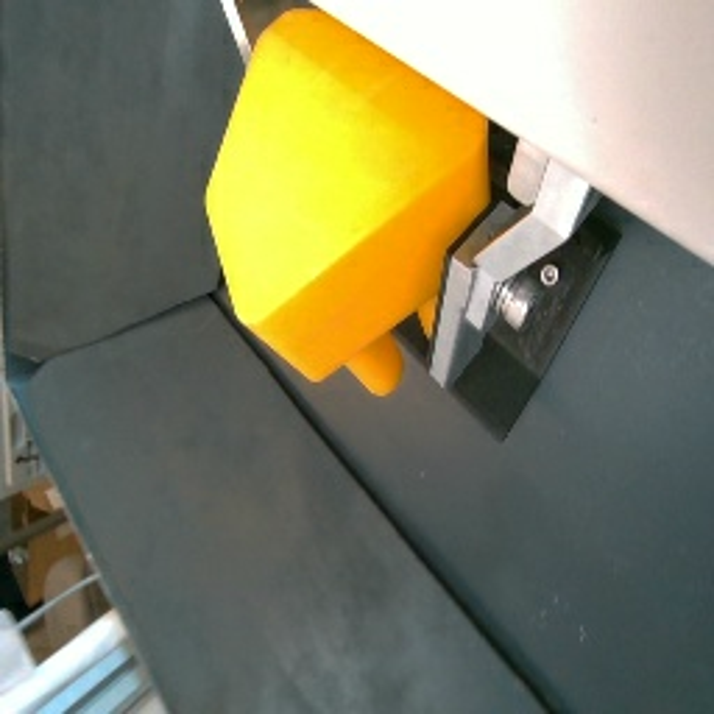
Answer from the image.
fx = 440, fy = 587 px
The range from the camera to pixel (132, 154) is thirty-nine centimetres.
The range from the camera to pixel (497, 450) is thirty-one centimetres.
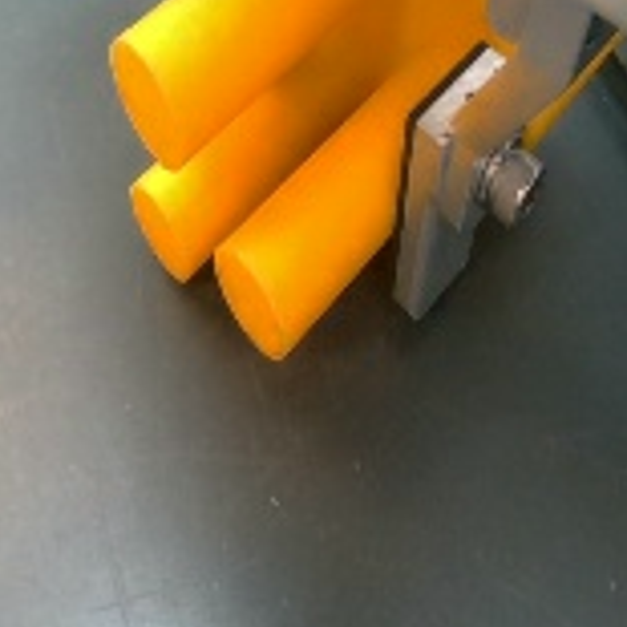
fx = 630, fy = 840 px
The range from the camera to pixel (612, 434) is thirteen centimetres.
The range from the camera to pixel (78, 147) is sixteen centimetres.
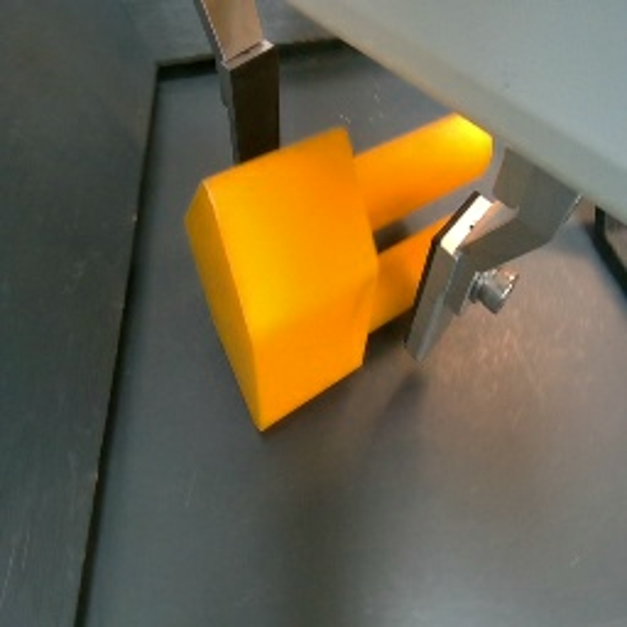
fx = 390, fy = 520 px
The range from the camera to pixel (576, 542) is twelve centimetres.
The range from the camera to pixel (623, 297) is sixteen centimetres.
